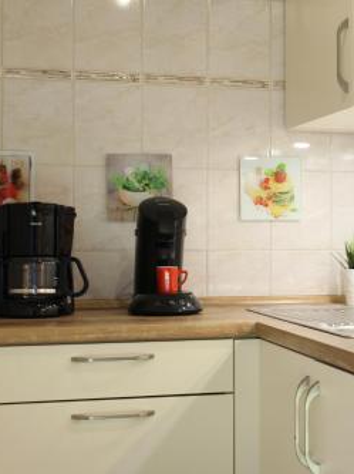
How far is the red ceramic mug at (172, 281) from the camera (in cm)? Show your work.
Endpoints: (156, 276), (187, 276)
Actual span ≈ 9.3 cm
Span in pixels = 187 - 156 = 31 px
Focal length ≈ 920 px
Depth = focal length × actual span / span in pixels = 920 × 9.3 / 31 = 276.0 cm
